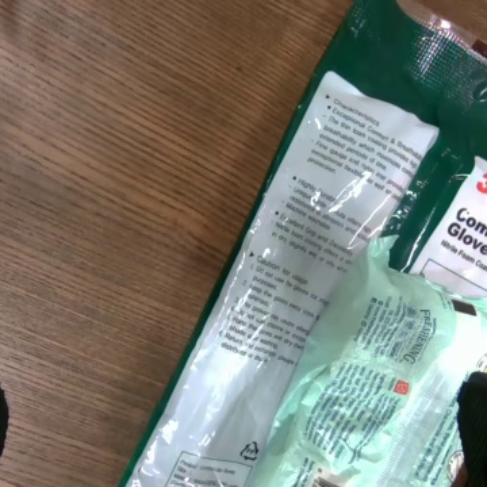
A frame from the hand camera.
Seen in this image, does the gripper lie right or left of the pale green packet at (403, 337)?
left
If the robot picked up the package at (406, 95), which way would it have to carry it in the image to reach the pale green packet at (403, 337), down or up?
down
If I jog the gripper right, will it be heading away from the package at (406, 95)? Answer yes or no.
No.
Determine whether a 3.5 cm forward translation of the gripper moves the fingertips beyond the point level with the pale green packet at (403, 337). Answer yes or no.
No.
